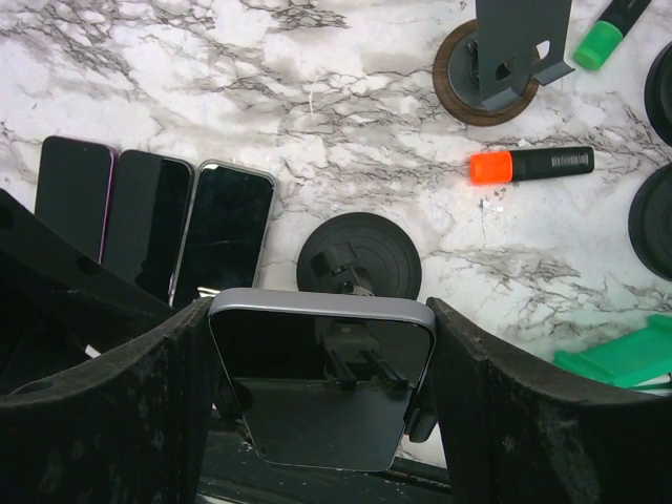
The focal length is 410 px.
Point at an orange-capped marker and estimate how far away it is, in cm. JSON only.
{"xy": [505, 167], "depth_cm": 35.3}
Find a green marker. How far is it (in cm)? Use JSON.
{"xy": [586, 57], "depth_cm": 34.8}
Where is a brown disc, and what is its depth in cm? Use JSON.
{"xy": [460, 110], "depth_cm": 36.3}
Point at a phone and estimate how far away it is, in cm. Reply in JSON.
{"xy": [76, 167], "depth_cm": 37.6}
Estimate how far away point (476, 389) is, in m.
0.092
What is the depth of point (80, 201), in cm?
37.8
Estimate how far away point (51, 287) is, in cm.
14.9
